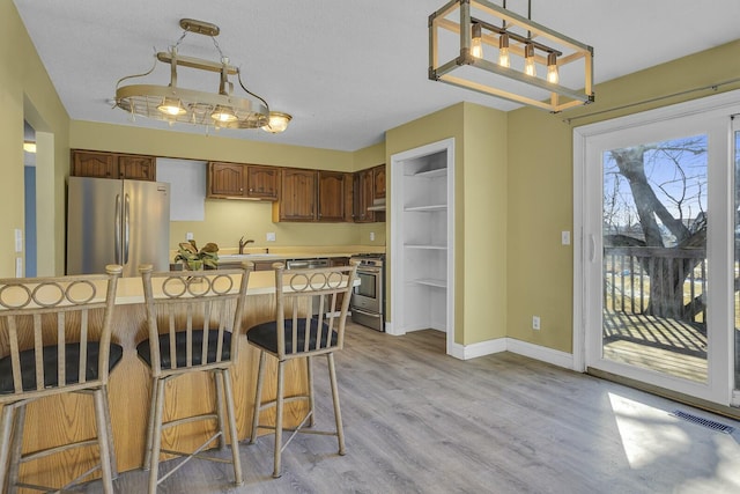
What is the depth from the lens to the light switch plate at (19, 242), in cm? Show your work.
Opposite edges: (18, 228), (18, 252)
Real size across the view: about 14.1 cm
Apparent size = 252 - 228 = 24 px
Focal length: about 430 px
Distance = focal length * real size / apparent size = 430 * 14.1 / 24 = 252.6 cm
